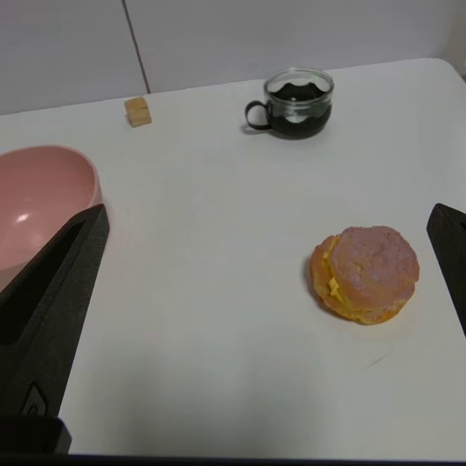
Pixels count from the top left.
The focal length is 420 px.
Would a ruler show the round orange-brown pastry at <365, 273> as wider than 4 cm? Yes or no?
Yes.
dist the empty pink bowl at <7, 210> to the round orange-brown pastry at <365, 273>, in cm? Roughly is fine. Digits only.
34
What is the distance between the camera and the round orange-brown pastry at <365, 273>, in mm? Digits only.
289
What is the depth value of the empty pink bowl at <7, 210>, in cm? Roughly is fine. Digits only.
42
